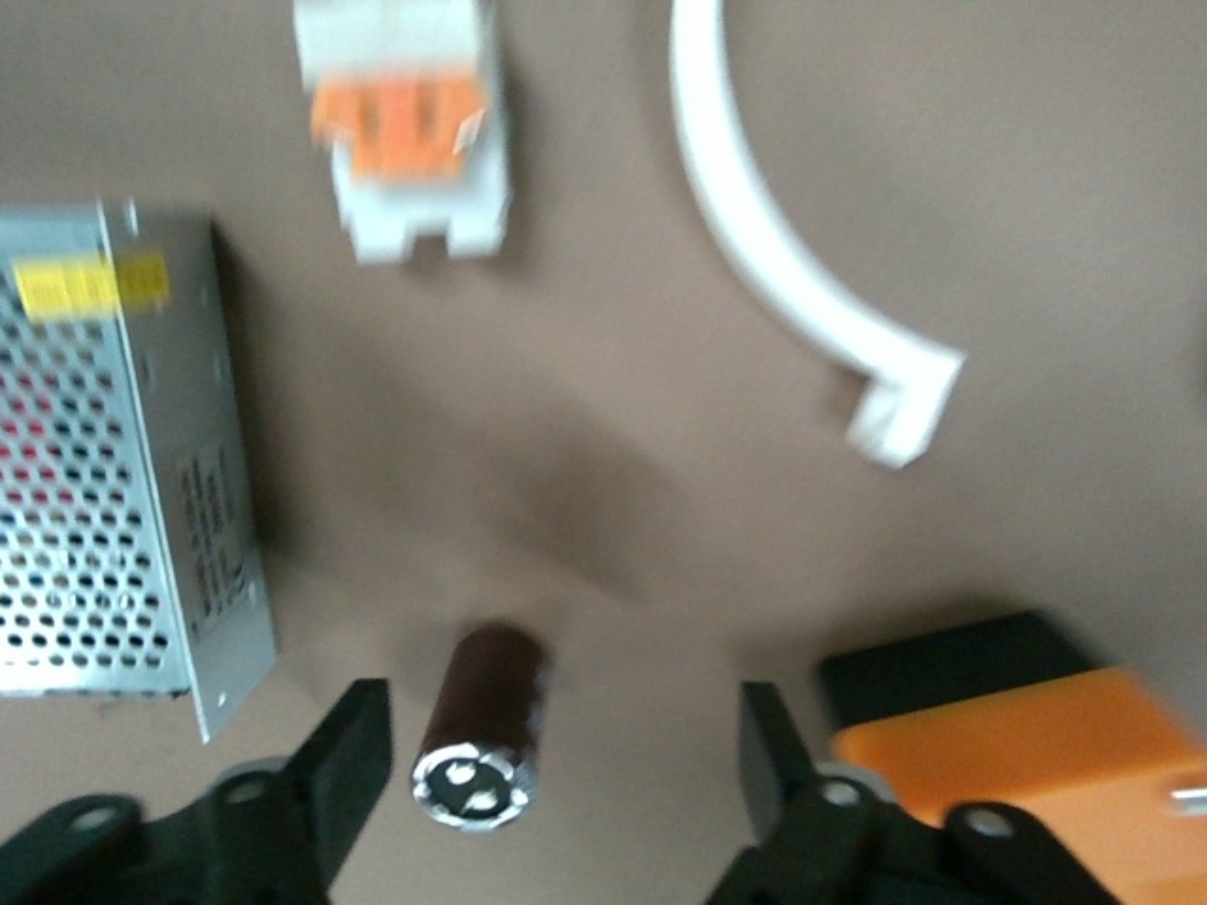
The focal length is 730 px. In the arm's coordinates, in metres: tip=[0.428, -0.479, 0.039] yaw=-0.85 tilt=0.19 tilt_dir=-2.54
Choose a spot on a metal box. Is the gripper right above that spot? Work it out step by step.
Metal box: at (114, 453)
Spot straight below the gripper: (577, 632)
Offset right in the picture ≈ -0.096 m
Offset up in the picture ≈ 0.065 m
Picture right, in the arm's axes = (cos(yaw), sin(yaw)) = (cos(-0.85), sin(-0.85)) = (0.660, -0.751)
Picture up, in the arm's axes = (-sin(yaw), cos(yaw)) = (0.751, 0.660)
Move = offset right · picture right + offset up · picture up = -0.096 · (0.660, -0.751) + 0.065 · (0.751, 0.660) = (-0.015, 0.115) m
Target = tip + move = (0.428, -0.479) + (-0.015, 0.115) = (0.413, -0.364) m
Length of the move = √((-0.015)² + 0.115²) = 0.116 m
Lined up (within 0.02 m)? 0.116 ≥ 0.02, so no
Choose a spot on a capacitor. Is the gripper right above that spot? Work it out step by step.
Capacitor: at (481, 726)
Spot straight below the gripper: (577, 632)
Offset right in the picture ≈ -0.019 m
Offset up in the picture ≈ 0.002 m
Picture right, in the arm's axes = (cos(yaw), sin(yaw)) = (cos(-0.85), sin(-0.85)) = (0.660, -0.751)
Picture up, in the arm's axes = (-sin(yaw), cos(yaw)) = (0.751, 0.660)
Move = offset right · picture right + offset up · picture up = -0.019 · (0.660, -0.751) + 0.002 · (0.751, 0.660) = (-0.011, 0.016) m
Target = tip + move = (0.428, -0.479) + (-0.011, 0.016) = (0.417, -0.463) m
Length of the move = √((-0.011)² + 0.016²) = 0.019 m
Lined up (within 0.02 m)? 0.019 < 0.02, so yes
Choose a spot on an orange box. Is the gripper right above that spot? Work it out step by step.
Orange box: at (1028, 726)
Spot straight below the gripper: (577, 632)
Offset right in the picture ≈ 0.109 m
Offset up in the picture ≈ -0.006 m
Picture right, in the arm's axes = (cos(yaw), sin(yaw)) = (cos(-0.85), sin(-0.85)) = (0.660, -0.751)
Picture up, in the arm's axes = (-sin(yaw), cos(yaw)) = (0.751, 0.660)
Move = offset right · picture right + offset up · picture up = 0.109 · (0.660, -0.751) + (-0.006) · (0.751, 0.660) = (0.067, -0.086) m
Target = tip + move = (0.428, -0.479) + (0.067, -0.086) = (0.495, -0.565) m
Length of the move = √(0.067² + (-0.086)²) = 0.109 m
Lined up (within 0.02 m)? 0.109 ≥ 0.02, so no
